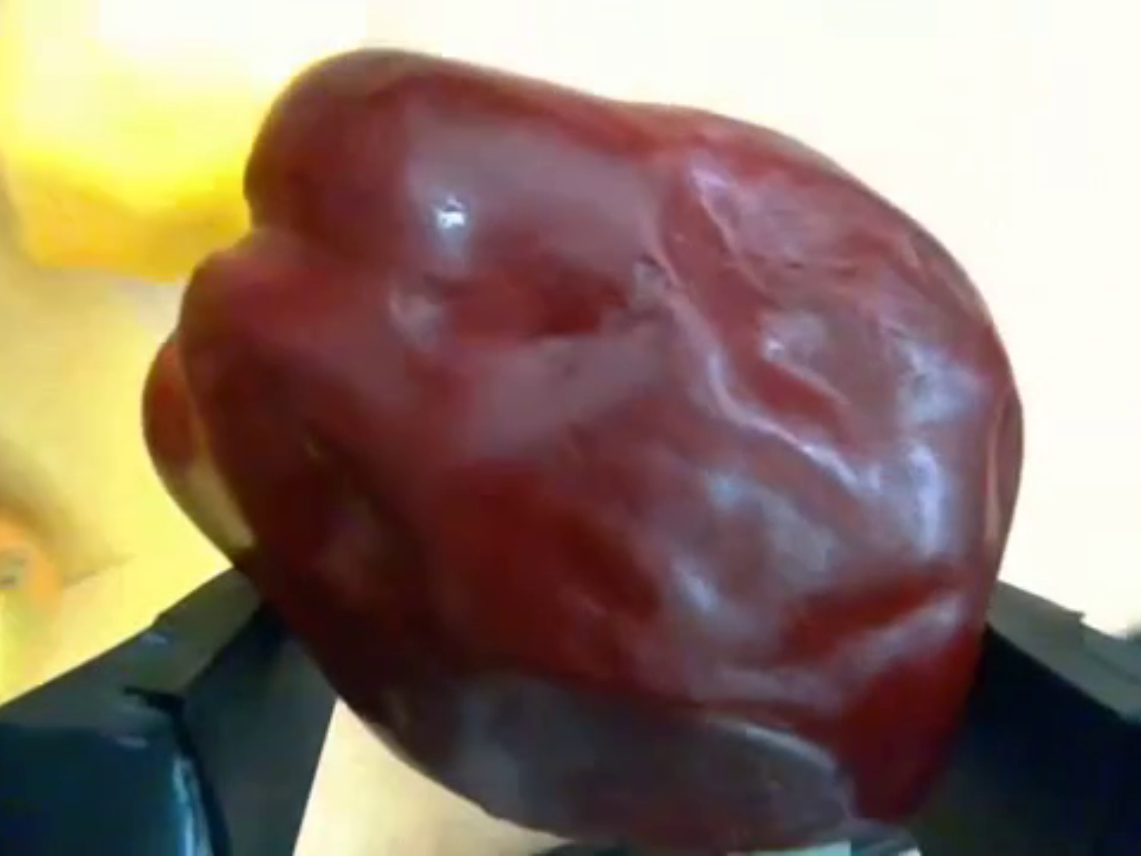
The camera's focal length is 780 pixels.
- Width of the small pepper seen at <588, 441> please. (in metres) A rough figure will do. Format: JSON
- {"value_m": 0.08}
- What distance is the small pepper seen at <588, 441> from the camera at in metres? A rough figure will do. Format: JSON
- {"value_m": 0.06}
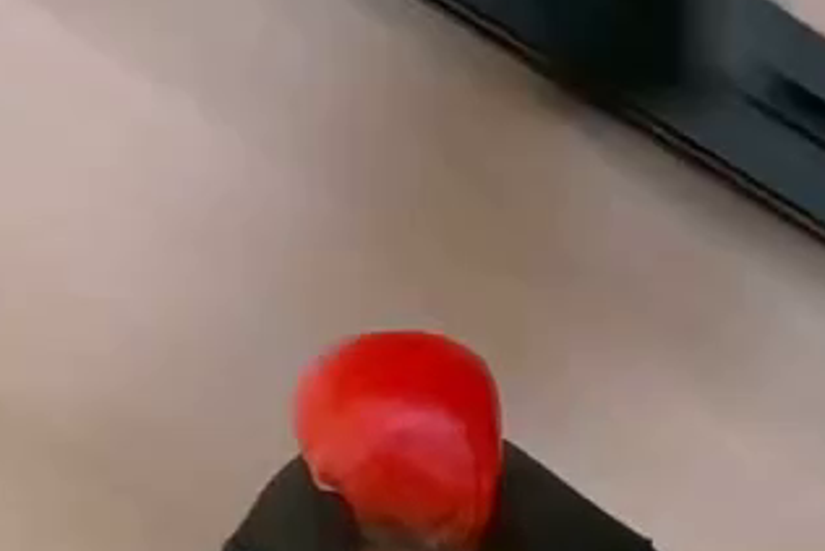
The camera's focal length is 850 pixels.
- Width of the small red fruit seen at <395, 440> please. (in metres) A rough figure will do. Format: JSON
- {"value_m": 0.02}
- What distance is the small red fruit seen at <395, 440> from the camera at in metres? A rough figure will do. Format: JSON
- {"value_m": 0.09}
